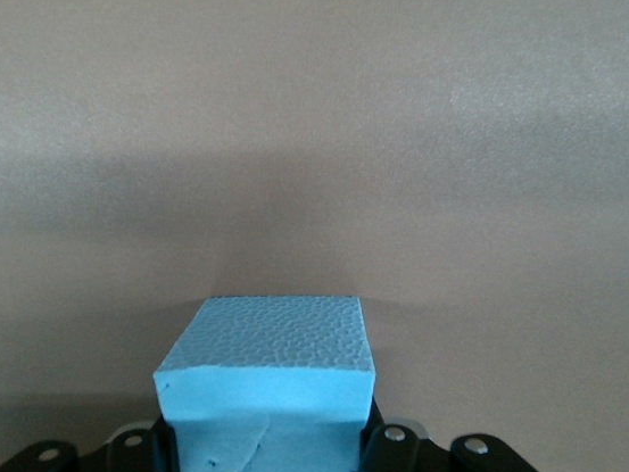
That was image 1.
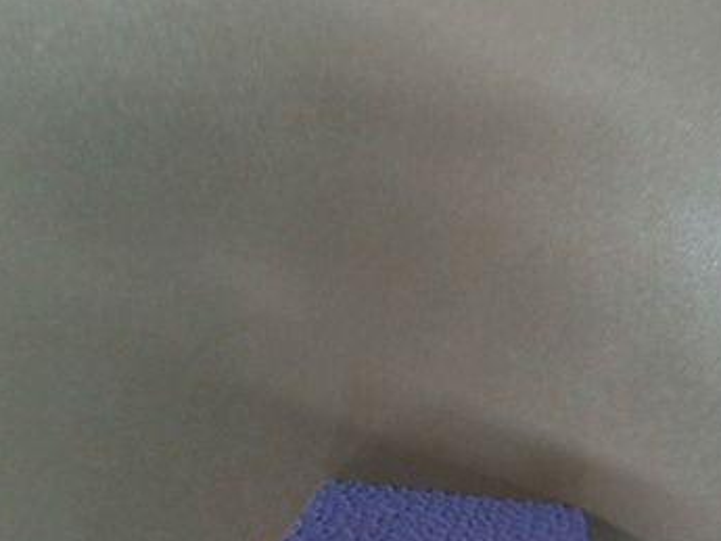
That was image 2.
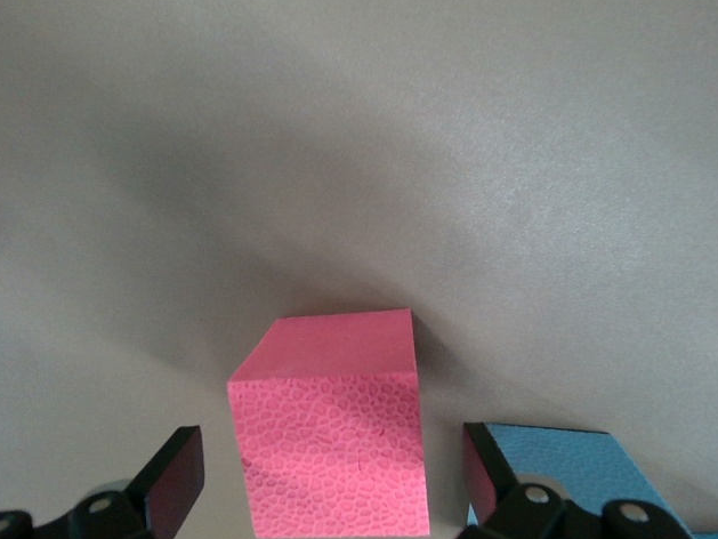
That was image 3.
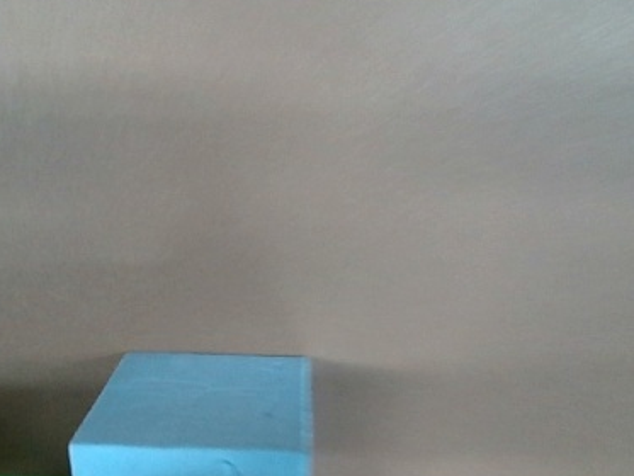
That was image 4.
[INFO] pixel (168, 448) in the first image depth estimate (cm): 12.0
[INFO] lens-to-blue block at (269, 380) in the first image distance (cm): 12.0
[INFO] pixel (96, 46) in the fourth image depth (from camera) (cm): 19.5
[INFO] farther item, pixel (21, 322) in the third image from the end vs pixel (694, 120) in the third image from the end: pixel (21, 322) in the third image from the end
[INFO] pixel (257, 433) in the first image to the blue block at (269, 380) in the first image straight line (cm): 1.7
